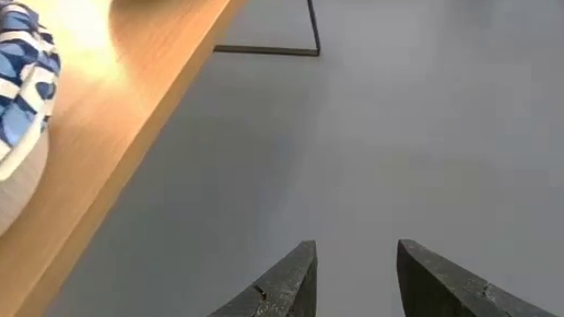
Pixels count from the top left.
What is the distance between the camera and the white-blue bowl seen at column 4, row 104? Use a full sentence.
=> The white-blue bowl seen at column 4, row 104 appears at a camera distance of 0.123 m.
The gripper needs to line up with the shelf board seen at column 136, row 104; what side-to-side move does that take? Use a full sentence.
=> The lateral move that lines the hand up with the shelf board seen at column 136, row 104 is 0.116 m left.
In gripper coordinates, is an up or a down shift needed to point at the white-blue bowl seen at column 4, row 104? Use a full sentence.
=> In the gripper's frame, the vertical direction toward the white-blue bowl seen at column 4, row 104 is up.
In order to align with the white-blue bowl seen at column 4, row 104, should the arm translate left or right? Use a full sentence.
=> To line up with the white-blue bowl seen at column 4, row 104, the gripper must shift left.
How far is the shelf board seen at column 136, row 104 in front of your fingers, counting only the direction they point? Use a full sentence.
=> The fingertips would draw even with the shelf board seen at column 136, row 104 after a forward move of 0.105 m.
